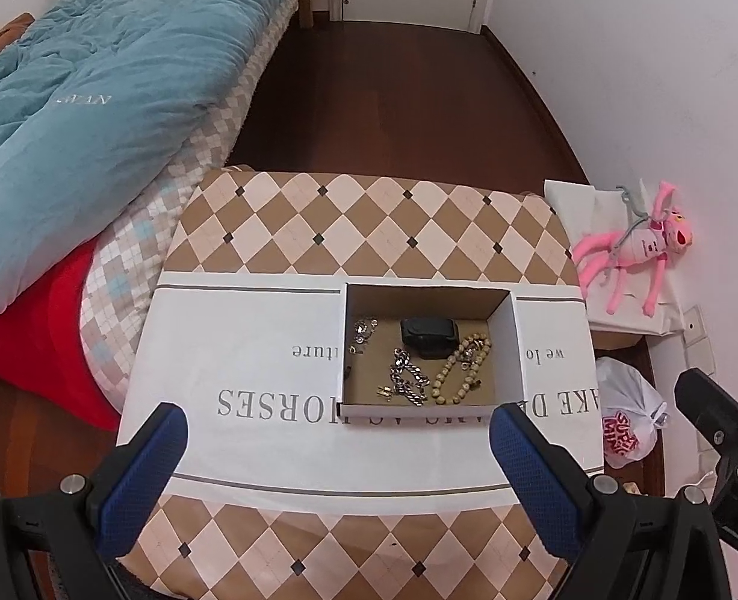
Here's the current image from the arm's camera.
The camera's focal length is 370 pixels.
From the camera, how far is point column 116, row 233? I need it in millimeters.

roughly 406 mm

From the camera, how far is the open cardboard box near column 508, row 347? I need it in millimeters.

roughly 362 mm

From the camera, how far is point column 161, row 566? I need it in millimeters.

roughly 267 mm

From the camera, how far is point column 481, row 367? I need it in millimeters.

roughly 399 mm

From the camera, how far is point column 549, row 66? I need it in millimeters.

roughly 1221 mm

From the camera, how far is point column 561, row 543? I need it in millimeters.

roughly 65 mm

